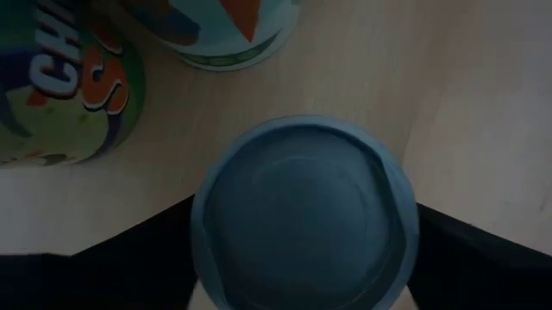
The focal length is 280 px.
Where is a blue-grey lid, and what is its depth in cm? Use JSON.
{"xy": [305, 213], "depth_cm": 8.6}
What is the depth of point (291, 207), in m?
0.09
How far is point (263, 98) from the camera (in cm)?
10.8
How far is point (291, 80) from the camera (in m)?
0.11
